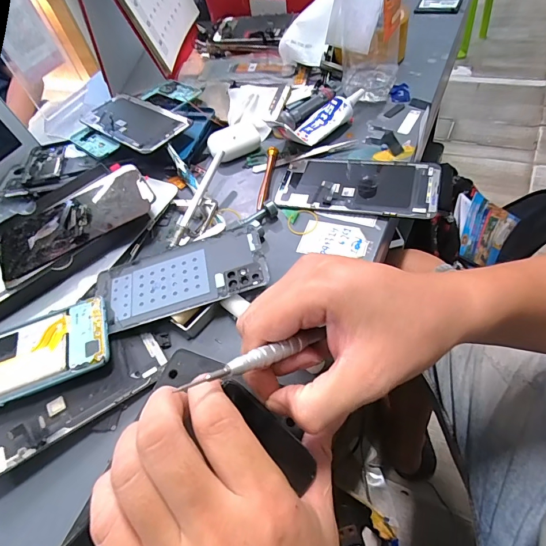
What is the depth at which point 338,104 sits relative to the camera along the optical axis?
1.371 feet

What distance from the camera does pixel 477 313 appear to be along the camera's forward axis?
0.22 meters

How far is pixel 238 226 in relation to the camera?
0.34m

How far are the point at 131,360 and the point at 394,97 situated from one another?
417mm

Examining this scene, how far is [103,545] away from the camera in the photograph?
16.0 cm

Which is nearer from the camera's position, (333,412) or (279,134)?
(333,412)

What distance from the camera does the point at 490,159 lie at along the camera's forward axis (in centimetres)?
138.2

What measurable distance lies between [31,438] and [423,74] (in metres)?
0.55

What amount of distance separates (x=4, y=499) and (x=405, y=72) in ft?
1.90

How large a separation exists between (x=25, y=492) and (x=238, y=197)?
30.2 cm

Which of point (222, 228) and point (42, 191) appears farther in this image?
point (42, 191)

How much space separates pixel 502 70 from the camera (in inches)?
68.80

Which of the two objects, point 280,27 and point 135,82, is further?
point 135,82

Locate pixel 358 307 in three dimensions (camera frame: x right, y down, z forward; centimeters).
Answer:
(4.4, 1.8, 19.0)

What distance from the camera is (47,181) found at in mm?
422

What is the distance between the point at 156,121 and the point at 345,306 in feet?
1.22

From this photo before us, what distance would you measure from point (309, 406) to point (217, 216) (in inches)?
8.86

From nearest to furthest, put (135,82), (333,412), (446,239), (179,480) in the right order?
1. (179,480)
2. (333,412)
3. (135,82)
4. (446,239)

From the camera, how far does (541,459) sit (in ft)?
1.29

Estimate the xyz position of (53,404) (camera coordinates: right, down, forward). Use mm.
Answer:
(-158, 95, 268)

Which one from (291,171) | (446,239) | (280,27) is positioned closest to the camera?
(291,171)

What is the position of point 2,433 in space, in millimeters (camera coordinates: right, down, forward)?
(-188, 111, 257)

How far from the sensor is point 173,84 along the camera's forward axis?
0.50 metres
